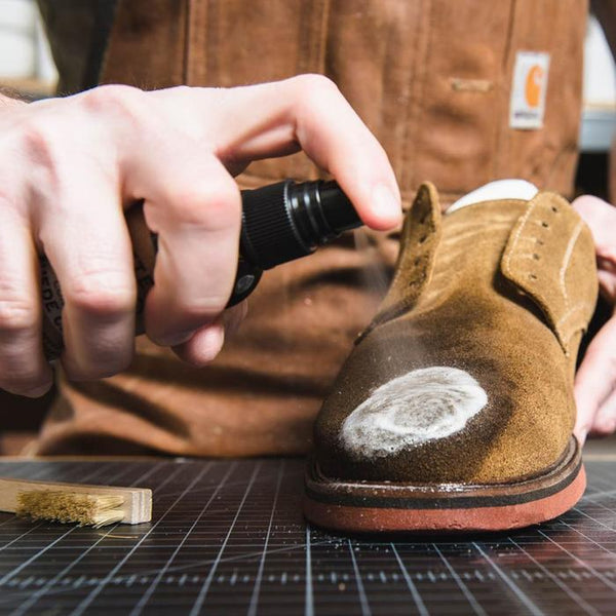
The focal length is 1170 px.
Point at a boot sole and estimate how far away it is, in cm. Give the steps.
Pixel: (445, 502)
Endpoints: (305, 510), (582, 494)
Apparent size = √((582 - 305)² + (510 - 494)²) = 277 px
Real size ≈ 10.5 cm
Depth = focal length · real size / apparent size = 1170 · 10.5 / 277 = 44.4 cm
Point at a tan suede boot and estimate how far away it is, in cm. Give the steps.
Pixel: (462, 378)
Endpoints: (394, 529), (548, 193)
Apparent size = √((548 - 394)² + (529 - 193)²) = 370 px
Real size ≈ 15.3 cm
Depth = focal length · real size / apparent size = 1170 · 15.3 / 370 = 48.4 cm
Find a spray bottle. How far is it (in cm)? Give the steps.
Pixel: (259, 244)
Endpoints: (43, 312), (348, 201)
Apparent size = √((348 - 43)² + (312 - 201)²) = 325 px
Real size ≈ 12.4 cm
Depth = focal length · real size / apparent size = 1170 · 12.4 / 325 = 44.6 cm
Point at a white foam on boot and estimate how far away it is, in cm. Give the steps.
Pixel: (413, 412)
Endpoints: (341, 439), (479, 385)
Apparent size = √((479 - 341)² + (439 - 385)²) = 148 px
Real size ≈ 5.8 cm
Depth = focal length · real size / apparent size = 1170 · 5.8 / 148 = 45.9 cm
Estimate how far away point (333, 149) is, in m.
0.432
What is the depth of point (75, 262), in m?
0.421
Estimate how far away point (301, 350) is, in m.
0.705
